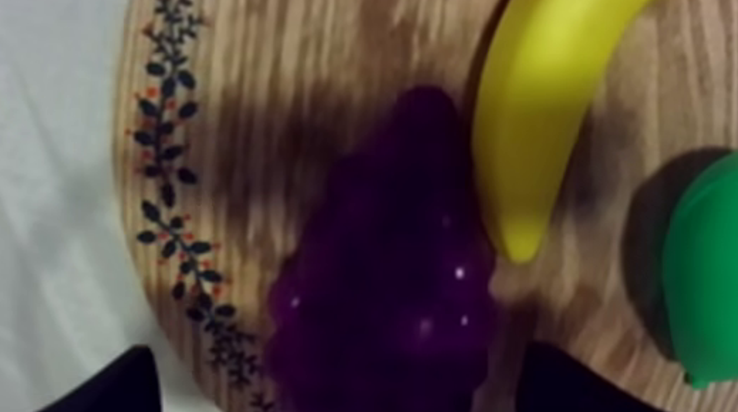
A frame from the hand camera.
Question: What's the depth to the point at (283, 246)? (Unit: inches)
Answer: 7.9 in

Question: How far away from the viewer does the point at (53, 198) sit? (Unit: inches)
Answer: 8.7 in

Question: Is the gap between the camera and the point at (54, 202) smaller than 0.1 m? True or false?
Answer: false

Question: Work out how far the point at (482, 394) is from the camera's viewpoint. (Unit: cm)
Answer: 20.3 cm

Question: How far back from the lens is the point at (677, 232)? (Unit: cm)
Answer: 14.6 cm

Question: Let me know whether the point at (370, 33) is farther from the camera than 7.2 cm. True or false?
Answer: true

